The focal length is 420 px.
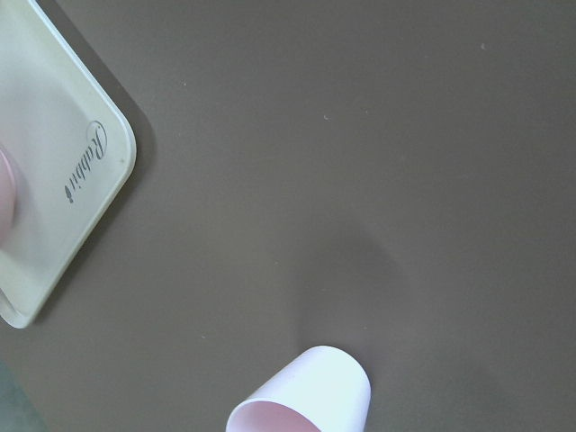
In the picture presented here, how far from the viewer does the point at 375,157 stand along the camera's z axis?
25.6 centimetres

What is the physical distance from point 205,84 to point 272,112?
0.057m

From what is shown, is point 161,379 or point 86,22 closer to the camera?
point 86,22

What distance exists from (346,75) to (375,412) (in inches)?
9.06

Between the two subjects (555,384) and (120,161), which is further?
(120,161)

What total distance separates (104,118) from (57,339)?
25.8cm

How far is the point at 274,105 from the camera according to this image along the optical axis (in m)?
0.279

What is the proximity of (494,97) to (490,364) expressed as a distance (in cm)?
15.6

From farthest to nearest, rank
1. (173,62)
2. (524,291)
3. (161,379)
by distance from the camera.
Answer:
(161,379) > (173,62) > (524,291)

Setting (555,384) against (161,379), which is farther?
(161,379)

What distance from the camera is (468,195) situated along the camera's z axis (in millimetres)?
238

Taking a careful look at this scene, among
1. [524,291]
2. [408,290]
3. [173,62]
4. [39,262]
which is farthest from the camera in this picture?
[39,262]

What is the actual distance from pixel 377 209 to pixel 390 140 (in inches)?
1.68

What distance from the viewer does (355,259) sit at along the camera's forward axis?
0.277 meters

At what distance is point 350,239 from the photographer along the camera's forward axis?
10.83 inches

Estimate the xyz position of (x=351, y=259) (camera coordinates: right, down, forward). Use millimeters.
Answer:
(42, 27, 278)

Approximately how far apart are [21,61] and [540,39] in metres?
0.406

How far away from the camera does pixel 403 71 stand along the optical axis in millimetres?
239

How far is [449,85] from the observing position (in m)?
0.230

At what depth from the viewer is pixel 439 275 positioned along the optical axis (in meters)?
0.255

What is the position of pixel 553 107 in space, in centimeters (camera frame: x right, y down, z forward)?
(13.4, -5.6, 21.1)

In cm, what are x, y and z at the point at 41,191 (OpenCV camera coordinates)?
(-23.7, -2.6, 40.1)

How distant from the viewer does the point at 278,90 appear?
0.275m
